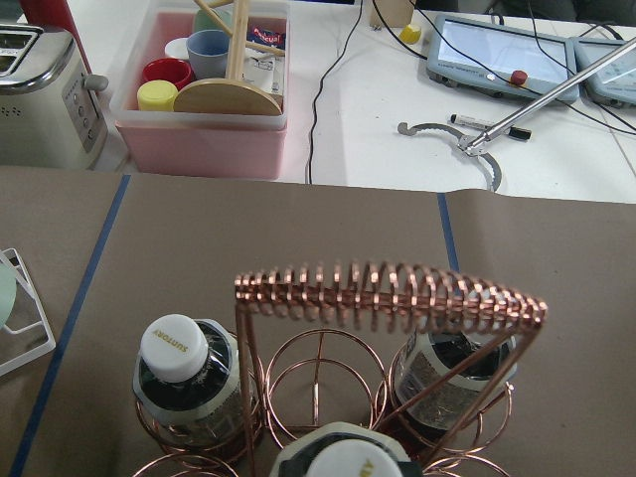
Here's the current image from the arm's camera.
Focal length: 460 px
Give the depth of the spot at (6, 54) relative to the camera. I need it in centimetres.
57.5 cm
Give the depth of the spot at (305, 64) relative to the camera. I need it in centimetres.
93.0 cm
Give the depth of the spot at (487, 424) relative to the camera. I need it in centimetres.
42.7 cm
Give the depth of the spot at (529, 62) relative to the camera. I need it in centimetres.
93.6 cm
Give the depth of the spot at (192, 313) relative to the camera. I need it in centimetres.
47.3 cm
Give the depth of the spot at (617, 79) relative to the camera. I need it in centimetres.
90.5 cm
